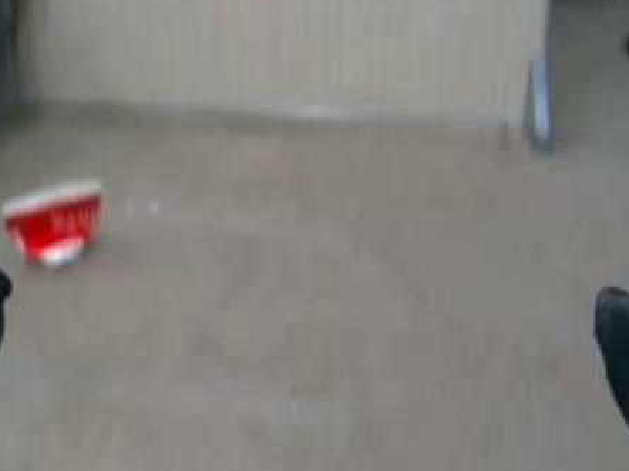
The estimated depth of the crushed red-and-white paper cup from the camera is 107.9 cm.
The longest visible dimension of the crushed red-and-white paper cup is 13.4 cm.
